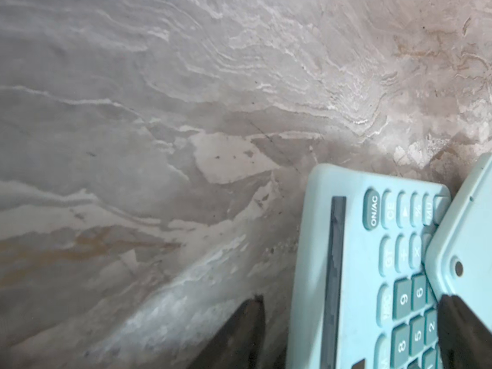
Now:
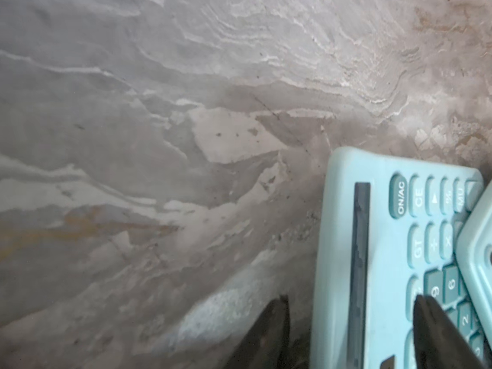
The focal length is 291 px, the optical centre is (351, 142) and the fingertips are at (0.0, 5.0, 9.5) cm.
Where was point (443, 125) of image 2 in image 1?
[419, 142]
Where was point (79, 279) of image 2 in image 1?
[90, 296]
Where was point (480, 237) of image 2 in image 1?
[447, 248]
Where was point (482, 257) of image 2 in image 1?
[448, 267]
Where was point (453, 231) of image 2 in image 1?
[422, 242]
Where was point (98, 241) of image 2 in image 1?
[107, 259]
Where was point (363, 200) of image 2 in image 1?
[339, 213]
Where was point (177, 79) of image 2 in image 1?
[180, 107]
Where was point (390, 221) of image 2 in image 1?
[364, 233]
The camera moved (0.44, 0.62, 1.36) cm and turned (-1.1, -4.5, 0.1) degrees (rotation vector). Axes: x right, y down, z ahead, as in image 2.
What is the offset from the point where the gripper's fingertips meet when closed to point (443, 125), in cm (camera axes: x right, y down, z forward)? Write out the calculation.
Same point in image 1: (419, 142)
Lens distortion: small, but non-square pixels can throw off triangulation
Estimated depth ≈ 18.9 cm
Right of the camera = (x − centre x) × depth / focal length = (443 − 351) × 18.9 / 291 = 6.0 cm
Down from the camera = (y − centre y) × depth / focal length = (125 − 142) × 18.9 / 291 = -1.1 cm
Offset = (right, down, depth) − fingertips = (6.0, -1.1, 18.9) − (0.0, 5.0, 9.5) = (6.0, -6.1, 9.4) cm
Would the fingertips close on that exact spot? no
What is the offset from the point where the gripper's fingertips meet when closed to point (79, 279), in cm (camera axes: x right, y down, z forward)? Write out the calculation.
Same point in image 1: (90, 296)
Lens distortion: small
Without the rotation = (90, 296) rotated by (1.1, 4.5, -0.1) degrees = (131, 280)
Disparity in x = 131 − 79 = 52 px
Pixels from centre = 131 − 351 = -220 px
Depth = (focal length × move right − pixels from centre × move ahead) / disparity = (291 × 0.44 − (-220) × 1.36) / 52 = (128.04 − (-299.2)) / 52 = 427.24 / 52 = 8.2 cm
Right of the camera ≈ -7.7 cm
Down from the camera ≈ 3.6 cm
Offset = (right, down, depth) − fingertips = (-7.7, 3.6, 8.2) − (0.0, 5.0, 9.5) = (-7.7, -1.4, -1.3) cm
Would the fingertips close on that exact spot? no
